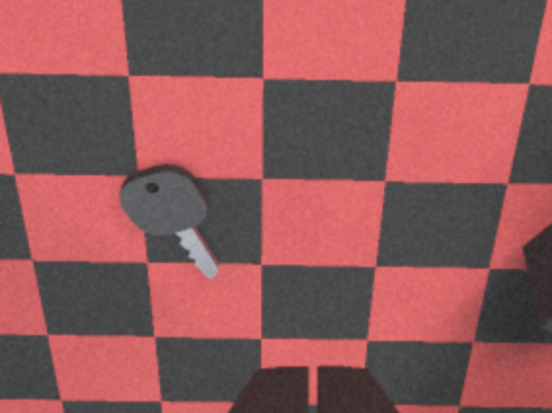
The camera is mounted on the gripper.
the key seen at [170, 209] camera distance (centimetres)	29.7
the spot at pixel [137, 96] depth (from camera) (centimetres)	27.4
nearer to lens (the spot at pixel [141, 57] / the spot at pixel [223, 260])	spot at pixel [141, 57]
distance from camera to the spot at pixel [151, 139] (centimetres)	28.4
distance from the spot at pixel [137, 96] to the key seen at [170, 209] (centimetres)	3.8
